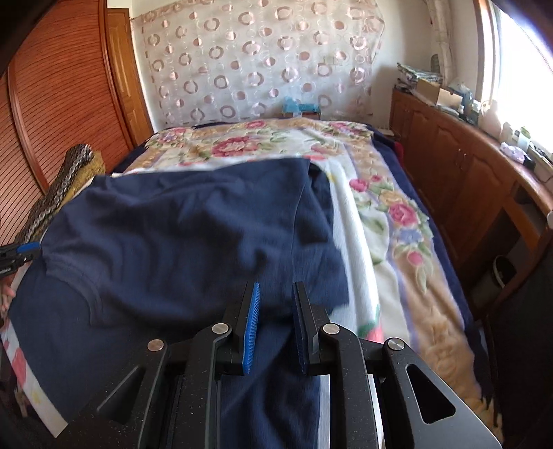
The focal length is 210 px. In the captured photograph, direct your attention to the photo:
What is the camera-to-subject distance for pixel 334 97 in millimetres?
1564

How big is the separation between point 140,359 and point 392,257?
1.867ft

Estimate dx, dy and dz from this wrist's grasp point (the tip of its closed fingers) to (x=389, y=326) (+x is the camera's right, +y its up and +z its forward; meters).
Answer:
(0.240, -0.156, 0.248)

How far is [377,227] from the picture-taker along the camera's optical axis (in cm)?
57.9

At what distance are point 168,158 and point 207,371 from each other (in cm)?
117.7

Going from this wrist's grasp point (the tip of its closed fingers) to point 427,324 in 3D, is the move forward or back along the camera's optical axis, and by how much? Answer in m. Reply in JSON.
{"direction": "forward", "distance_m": 0.232}

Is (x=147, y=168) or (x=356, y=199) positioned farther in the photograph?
(x=147, y=168)

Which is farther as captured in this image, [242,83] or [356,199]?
[242,83]

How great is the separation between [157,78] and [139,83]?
23.1 centimetres

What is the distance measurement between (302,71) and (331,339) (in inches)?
79.40

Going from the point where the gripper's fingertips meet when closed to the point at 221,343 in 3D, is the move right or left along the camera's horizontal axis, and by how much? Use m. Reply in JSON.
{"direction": "left", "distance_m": 0.021}

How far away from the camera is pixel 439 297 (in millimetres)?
398

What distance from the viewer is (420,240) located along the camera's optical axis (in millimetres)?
525

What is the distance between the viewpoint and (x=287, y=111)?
161.0 cm

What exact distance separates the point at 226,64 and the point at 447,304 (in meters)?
2.147

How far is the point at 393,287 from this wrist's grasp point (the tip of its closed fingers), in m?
0.426

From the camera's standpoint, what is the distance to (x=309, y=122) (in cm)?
116.9

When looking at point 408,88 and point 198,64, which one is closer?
point 408,88

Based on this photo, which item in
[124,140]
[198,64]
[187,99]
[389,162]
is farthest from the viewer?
[187,99]

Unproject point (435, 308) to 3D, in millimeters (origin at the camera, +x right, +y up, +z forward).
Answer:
(380, -173, 381)

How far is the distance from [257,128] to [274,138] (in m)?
0.199

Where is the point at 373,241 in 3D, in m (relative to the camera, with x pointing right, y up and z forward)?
(0.269, -0.017, 0.542)

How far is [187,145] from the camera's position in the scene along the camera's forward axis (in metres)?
1.084

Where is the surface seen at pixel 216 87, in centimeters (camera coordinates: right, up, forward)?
(-53.9, 137.2, 158.0)

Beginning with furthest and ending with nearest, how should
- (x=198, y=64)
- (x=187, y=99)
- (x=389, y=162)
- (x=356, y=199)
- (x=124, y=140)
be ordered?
(x=187, y=99) > (x=198, y=64) > (x=124, y=140) > (x=389, y=162) > (x=356, y=199)

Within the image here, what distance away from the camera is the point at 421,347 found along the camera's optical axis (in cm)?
33.1

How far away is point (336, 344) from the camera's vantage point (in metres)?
0.067
